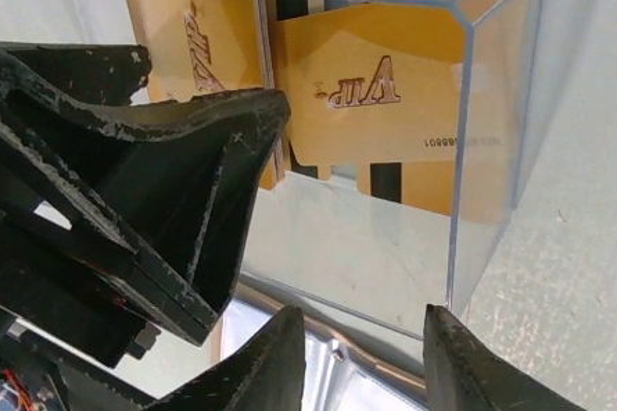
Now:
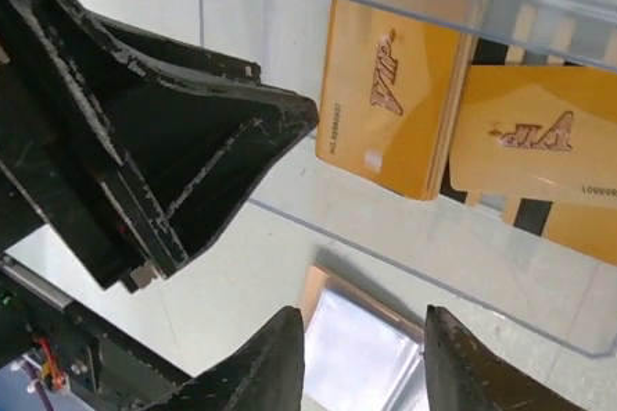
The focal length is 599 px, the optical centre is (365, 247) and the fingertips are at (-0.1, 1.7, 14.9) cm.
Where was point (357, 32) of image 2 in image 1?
[160, 13]
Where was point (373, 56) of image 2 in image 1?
[184, 35]
